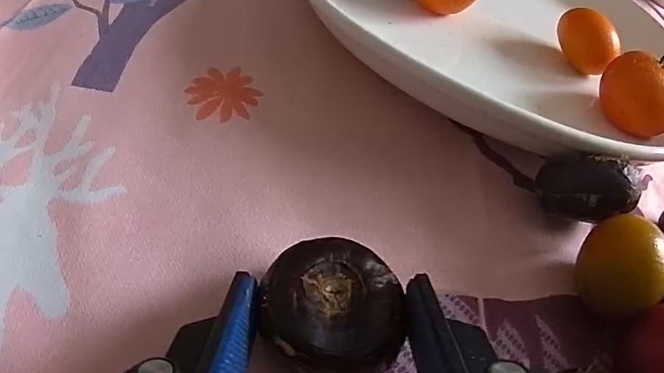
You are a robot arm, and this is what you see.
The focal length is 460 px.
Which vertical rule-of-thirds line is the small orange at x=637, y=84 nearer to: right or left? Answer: right
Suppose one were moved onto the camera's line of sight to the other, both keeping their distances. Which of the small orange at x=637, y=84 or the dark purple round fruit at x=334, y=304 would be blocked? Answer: the small orange
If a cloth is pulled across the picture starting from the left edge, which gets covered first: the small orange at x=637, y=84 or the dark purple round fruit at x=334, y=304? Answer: the dark purple round fruit
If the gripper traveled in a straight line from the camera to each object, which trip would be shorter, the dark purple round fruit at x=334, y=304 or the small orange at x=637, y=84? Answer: the dark purple round fruit
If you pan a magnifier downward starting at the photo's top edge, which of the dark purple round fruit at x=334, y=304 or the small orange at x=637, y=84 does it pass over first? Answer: the small orange
